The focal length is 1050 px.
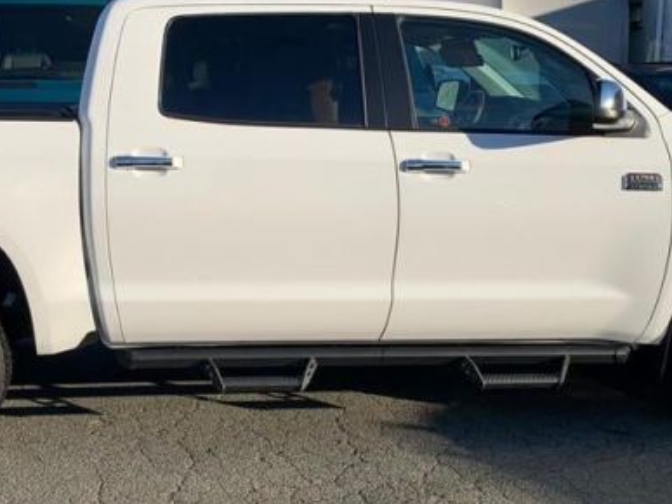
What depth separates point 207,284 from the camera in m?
4.57

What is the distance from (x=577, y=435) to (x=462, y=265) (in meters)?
1.11

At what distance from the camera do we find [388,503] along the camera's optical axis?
4.30m

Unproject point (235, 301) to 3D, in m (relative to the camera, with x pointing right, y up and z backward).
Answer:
(-0.44, -0.22, -4.59)

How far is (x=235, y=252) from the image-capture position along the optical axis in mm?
4546

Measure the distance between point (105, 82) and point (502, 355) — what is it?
218 cm

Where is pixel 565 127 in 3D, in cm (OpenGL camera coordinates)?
(103, 56, -485)

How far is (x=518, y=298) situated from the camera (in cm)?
483

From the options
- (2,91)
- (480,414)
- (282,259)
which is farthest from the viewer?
(2,91)

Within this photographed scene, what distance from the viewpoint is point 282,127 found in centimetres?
461

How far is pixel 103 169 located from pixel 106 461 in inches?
51.9

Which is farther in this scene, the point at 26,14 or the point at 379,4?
the point at 26,14

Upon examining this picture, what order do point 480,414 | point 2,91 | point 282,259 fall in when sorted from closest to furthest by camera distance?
point 282,259 < point 480,414 < point 2,91

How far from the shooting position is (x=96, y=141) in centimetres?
443

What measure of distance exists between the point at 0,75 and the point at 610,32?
10407 mm

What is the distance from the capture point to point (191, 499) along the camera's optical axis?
14.0 feet

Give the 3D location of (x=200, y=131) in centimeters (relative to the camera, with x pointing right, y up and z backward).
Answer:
(-59, 52, -453)

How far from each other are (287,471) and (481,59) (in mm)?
2088

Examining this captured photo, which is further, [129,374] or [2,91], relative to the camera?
[2,91]

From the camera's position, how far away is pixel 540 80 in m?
4.99

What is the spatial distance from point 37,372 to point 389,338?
223cm

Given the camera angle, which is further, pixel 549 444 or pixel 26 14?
pixel 26 14

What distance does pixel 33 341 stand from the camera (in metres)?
4.70
